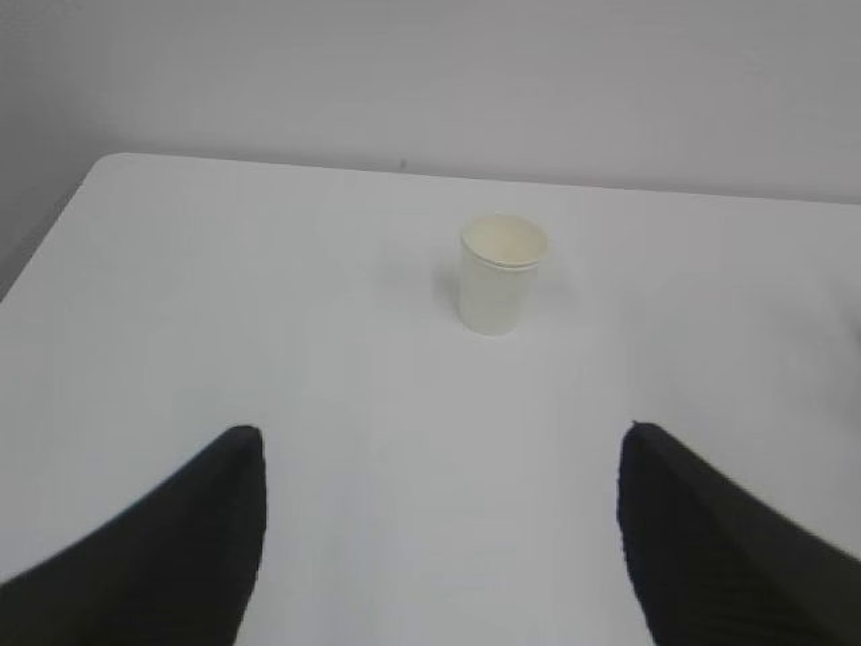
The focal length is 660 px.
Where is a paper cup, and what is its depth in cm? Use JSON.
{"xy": [503, 245], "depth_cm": 54.8}
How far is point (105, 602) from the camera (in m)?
0.065
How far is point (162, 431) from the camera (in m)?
0.457
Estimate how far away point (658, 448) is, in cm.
10.0
